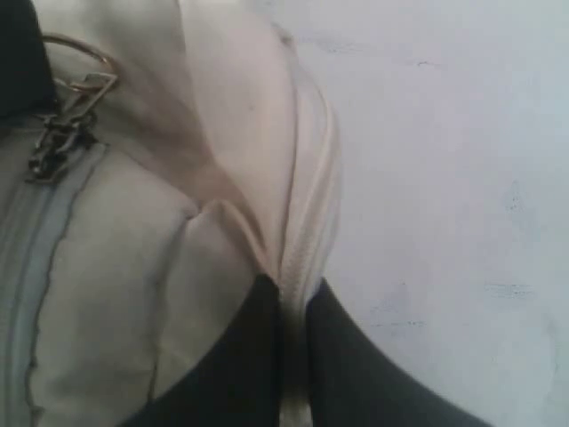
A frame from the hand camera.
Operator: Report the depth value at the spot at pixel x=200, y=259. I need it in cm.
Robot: It's about 17.2 cm away.
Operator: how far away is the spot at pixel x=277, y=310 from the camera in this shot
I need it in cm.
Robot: The spot at pixel x=277, y=310 sits about 9.8 cm away.
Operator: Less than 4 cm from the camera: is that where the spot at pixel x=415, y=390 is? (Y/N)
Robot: N.
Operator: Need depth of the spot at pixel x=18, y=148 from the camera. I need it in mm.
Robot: Around 173 mm.
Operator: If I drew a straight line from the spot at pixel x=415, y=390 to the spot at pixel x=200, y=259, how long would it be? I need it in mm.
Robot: It comes to 117 mm.
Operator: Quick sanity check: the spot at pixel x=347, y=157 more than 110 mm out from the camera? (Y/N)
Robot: Y.
